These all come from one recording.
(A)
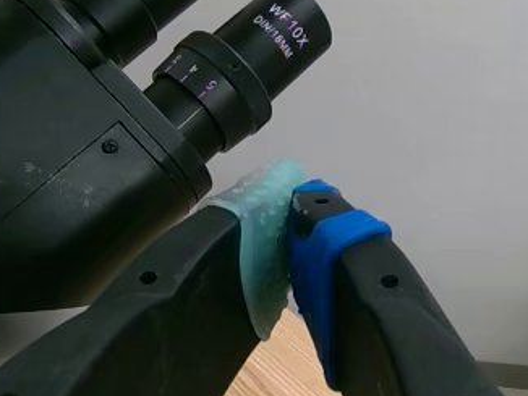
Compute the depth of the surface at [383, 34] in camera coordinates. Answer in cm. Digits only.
102.2
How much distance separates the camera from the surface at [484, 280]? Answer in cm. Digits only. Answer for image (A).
134.5
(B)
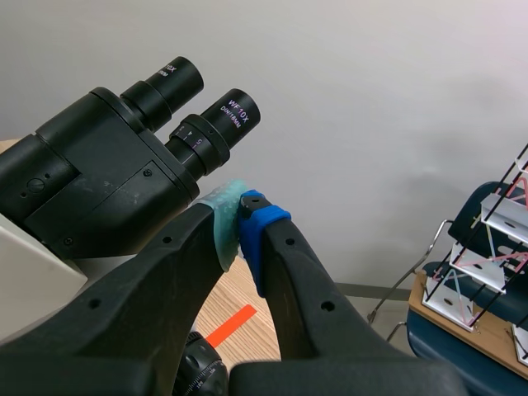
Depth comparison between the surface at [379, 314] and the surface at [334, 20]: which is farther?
surface at [379, 314]
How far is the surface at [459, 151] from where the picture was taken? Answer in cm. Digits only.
115.6
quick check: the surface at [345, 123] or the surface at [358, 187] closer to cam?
surface at [345, 123]
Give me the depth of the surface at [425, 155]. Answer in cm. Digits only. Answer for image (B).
116.1
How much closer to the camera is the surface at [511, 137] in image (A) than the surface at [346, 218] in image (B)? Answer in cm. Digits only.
20.0
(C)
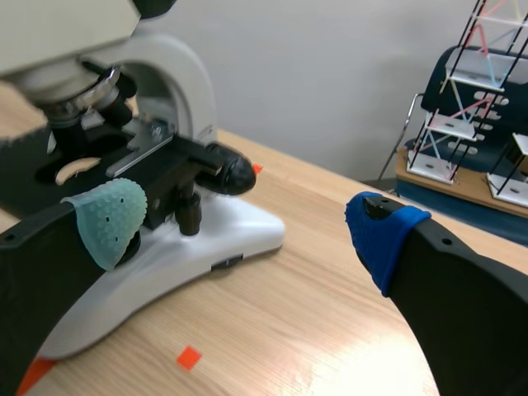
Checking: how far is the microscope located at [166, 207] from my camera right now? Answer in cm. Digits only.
34.5
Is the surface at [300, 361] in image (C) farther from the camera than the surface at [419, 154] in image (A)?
no
